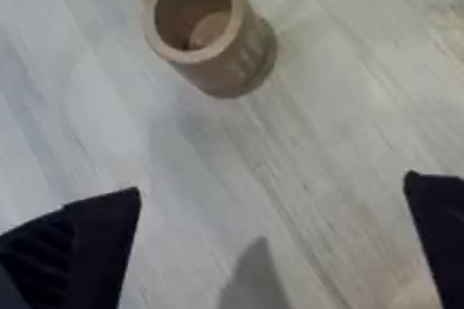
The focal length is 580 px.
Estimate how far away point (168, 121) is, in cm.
36.1
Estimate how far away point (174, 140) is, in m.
0.358
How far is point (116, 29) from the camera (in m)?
0.382
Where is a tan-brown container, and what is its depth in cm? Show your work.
Location: (192, 2)
Edges: (171, 64), (249, 5)
Size in the image = √((249 - 171)² + (64 - 5)²) = 98 px
True size ≈ 5.2 cm
Distance = focal length × true size / size in the image = 580 × 5.2 / 98 = 30.8 cm
